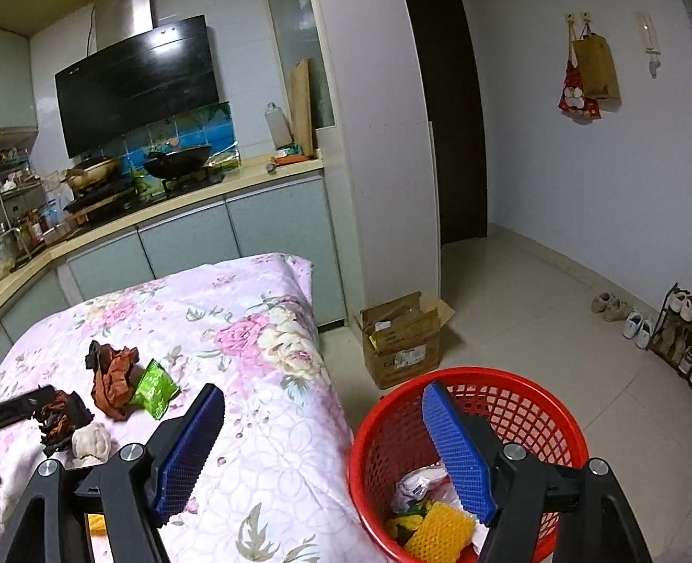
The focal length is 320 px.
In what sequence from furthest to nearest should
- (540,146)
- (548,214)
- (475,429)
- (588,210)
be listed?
1. (548,214)
2. (540,146)
3. (588,210)
4. (475,429)

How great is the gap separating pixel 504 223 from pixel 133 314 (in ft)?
7.774

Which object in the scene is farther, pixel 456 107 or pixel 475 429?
pixel 456 107

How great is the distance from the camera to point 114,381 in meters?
0.256

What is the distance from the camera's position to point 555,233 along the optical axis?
5.671 feet

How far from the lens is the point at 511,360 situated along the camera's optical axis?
1158 mm

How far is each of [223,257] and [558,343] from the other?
4.788ft

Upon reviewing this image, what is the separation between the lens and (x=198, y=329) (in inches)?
15.37

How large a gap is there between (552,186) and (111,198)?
7.583ft

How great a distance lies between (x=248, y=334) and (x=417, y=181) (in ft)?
2.786

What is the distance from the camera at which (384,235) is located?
1.072 meters

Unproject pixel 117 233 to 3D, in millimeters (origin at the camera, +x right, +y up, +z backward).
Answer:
(-861, 204, -995)

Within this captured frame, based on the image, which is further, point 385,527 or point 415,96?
point 415,96

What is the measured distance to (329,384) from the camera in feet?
1.046

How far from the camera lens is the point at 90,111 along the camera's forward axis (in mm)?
1044

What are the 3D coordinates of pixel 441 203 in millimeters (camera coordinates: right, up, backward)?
(664, 546, -2128)

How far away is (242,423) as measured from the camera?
0.813 ft

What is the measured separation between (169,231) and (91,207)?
39.7 cm

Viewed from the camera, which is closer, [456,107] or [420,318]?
[420,318]

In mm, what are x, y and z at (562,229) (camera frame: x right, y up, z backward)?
(1358, 347, -1673)

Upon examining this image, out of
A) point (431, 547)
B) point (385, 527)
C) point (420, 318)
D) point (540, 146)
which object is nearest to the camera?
point (431, 547)

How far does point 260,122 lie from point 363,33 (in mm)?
894

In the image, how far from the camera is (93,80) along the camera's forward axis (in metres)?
0.978
